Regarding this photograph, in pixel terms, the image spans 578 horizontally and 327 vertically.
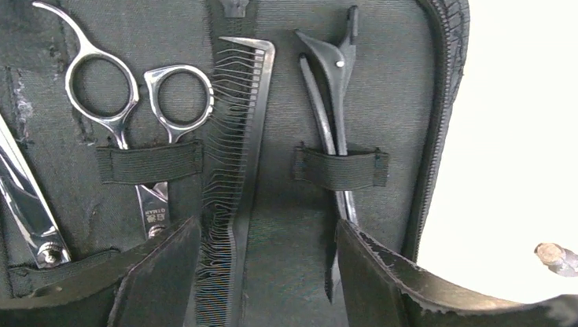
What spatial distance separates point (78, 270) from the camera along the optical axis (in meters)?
0.14

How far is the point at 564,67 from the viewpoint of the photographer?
22.8 centimetres

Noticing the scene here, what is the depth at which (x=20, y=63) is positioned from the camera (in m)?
0.12

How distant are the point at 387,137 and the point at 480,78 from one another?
10.6 centimetres

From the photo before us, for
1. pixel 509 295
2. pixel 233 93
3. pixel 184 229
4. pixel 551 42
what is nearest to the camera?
pixel 184 229

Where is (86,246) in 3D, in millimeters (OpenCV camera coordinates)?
(-88, 36, 143)

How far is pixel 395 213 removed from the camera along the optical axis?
150 millimetres

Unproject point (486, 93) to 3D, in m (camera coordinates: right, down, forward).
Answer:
(0.122, -0.044, 0.210)

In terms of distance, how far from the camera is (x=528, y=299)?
11.86 inches

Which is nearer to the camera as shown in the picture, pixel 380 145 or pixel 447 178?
pixel 380 145

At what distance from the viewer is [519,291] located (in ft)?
0.96

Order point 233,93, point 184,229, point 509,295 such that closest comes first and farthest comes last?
point 184,229 → point 233,93 → point 509,295

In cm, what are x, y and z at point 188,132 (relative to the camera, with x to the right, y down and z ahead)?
(-4.2, -1.3, 14.2)

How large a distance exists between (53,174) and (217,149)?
6.5 centimetres

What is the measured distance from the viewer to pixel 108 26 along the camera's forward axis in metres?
0.12

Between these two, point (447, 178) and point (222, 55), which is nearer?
point (222, 55)

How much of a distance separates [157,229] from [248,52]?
0.09 m

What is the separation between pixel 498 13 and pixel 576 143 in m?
0.14

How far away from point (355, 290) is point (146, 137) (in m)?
0.10

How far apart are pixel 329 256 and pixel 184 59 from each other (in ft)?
0.35

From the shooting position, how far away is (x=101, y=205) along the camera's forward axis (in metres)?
0.14

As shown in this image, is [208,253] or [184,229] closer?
[184,229]

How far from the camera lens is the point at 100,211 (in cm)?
14.1
